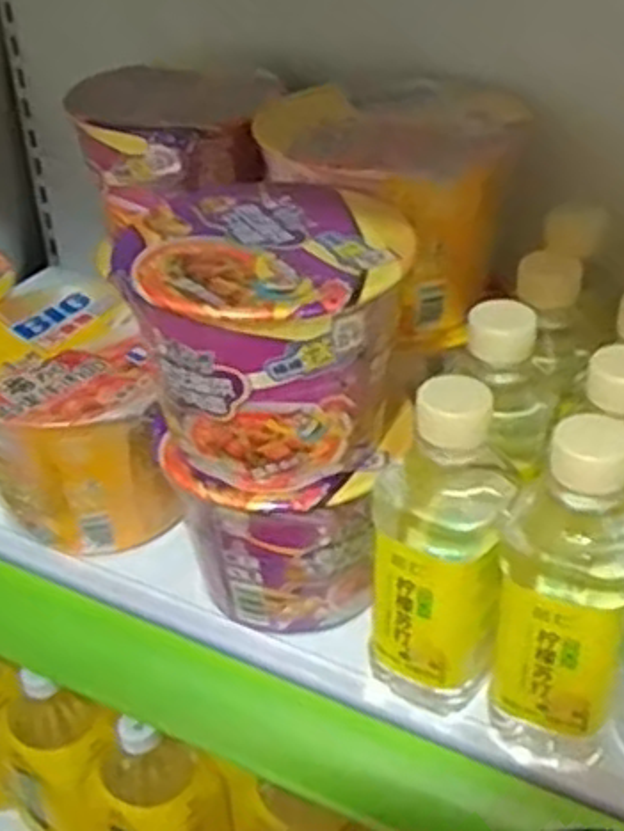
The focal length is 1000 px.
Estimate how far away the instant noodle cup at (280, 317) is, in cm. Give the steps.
Edge pixels: (262, 182), (262, 492)
Physical size: about 14.9 cm
Apparent size = 492 - 182 = 310 px
Distance from the camera = focal length * physical size / apparent size = 1000 * 14.9 / 310 = 48.1 cm
